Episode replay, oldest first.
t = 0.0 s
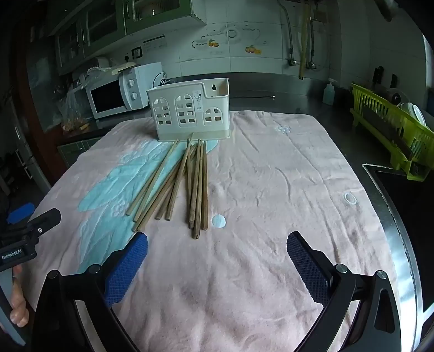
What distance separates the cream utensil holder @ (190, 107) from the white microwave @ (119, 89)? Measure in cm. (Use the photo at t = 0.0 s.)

68.5 cm

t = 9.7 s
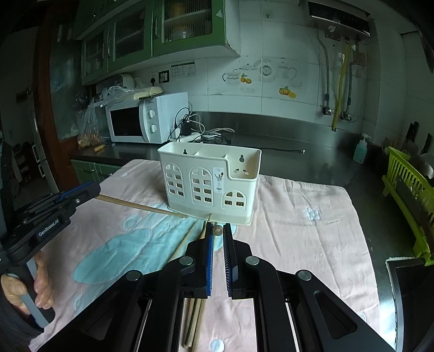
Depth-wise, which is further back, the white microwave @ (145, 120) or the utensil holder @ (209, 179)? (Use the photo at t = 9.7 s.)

the white microwave

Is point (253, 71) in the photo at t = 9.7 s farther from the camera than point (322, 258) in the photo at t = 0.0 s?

yes

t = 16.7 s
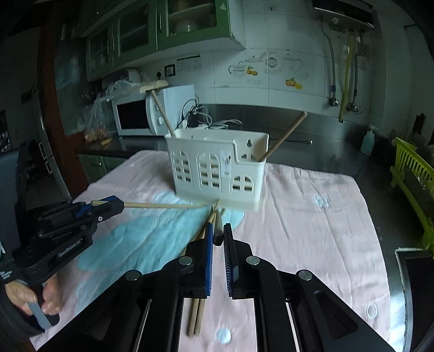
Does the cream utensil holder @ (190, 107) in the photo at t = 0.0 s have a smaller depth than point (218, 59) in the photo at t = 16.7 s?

yes

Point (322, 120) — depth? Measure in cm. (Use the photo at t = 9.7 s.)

82.1 cm

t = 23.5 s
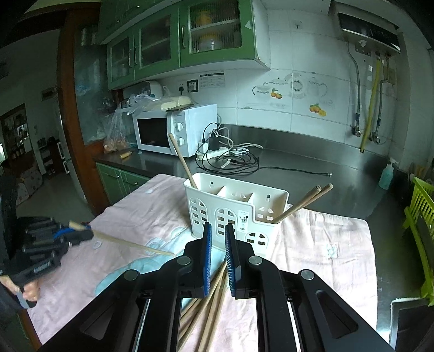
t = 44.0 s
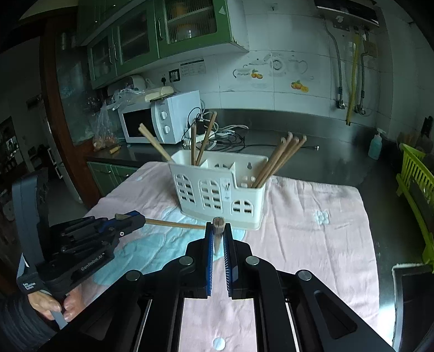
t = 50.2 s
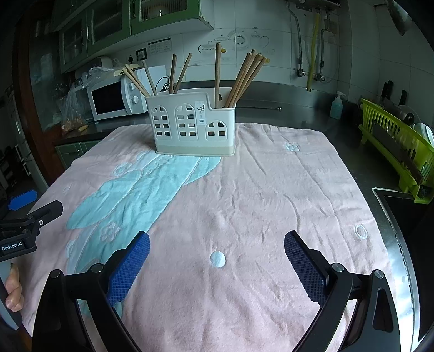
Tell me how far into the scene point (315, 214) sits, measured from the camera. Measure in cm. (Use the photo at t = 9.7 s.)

35.0 cm

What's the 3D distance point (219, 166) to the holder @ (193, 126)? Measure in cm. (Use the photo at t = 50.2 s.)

10.0 cm

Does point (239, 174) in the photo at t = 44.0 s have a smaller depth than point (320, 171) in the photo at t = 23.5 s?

yes

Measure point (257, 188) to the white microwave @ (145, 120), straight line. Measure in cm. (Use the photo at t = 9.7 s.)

63.5 cm

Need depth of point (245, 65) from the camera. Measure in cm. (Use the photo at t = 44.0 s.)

81.5 cm

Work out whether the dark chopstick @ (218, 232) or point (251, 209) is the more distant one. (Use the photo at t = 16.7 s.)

point (251, 209)

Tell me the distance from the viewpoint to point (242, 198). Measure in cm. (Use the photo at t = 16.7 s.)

32.4 cm

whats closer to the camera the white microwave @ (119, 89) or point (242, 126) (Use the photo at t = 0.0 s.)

point (242, 126)

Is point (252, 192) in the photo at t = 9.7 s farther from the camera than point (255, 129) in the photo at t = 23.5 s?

no

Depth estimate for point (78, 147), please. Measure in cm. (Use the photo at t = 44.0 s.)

96.0 cm

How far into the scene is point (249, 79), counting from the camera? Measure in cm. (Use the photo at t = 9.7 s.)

85.9 cm

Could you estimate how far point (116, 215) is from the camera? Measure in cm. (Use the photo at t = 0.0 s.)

24.7 cm

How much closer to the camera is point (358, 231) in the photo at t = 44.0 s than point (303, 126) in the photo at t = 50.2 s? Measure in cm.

31.0 cm

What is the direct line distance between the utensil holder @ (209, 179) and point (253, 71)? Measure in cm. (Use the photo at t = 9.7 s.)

83.3 cm

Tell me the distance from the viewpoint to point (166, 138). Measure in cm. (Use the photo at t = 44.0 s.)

83.9 cm

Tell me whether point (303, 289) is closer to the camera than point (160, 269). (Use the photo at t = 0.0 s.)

yes

